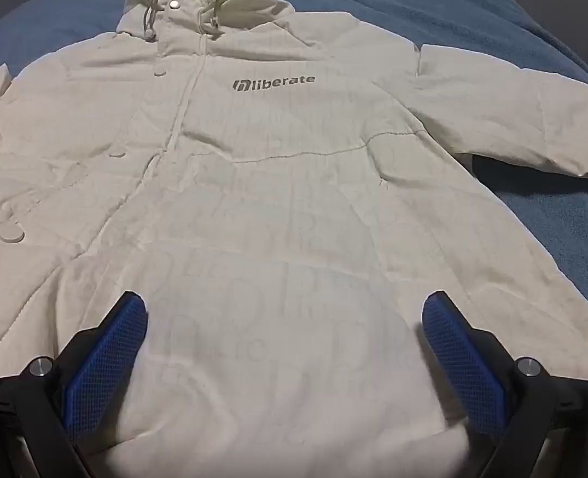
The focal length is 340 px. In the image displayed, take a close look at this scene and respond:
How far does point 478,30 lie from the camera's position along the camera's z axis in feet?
1.282

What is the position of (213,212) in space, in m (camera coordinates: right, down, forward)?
(-0.041, -0.013, 0.170)

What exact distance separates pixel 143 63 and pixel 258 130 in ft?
0.717

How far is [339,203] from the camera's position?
0.200 m

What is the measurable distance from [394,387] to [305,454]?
0.123 feet

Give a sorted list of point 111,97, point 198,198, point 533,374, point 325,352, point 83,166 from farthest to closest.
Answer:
point 111,97, point 83,166, point 198,198, point 325,352, point 533,374

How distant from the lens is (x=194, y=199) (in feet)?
0.590

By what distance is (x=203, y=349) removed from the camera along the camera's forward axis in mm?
110

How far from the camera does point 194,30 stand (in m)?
0.366

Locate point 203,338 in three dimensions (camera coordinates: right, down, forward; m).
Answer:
(-0.031, 0.035, 0.113)

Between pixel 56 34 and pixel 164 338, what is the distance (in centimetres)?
66.1

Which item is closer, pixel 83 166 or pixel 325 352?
pixel 325 352

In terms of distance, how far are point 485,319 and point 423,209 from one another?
0.083 meters

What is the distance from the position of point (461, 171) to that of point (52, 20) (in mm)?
857

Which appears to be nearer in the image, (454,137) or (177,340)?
(177,340)

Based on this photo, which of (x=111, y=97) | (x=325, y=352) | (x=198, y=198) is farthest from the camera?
(x=111, y=97)

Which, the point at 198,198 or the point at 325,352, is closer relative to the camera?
the point at 325,352

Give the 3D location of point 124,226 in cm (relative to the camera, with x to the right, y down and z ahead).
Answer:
(-9.1, -0.5, 16.6)

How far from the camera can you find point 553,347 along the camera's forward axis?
0.110 metres

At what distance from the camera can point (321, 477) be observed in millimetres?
81

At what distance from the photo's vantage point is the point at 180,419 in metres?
0.092

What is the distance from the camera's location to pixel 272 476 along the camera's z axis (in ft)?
0.267

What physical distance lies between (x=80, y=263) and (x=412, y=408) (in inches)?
5.91
